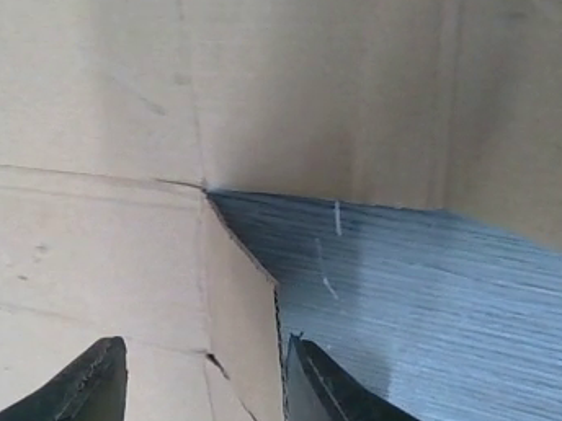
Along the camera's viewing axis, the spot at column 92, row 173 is 194 mm out.
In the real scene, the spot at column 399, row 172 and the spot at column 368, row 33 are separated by 34 mm, point to point.
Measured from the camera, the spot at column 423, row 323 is 180 mm away.
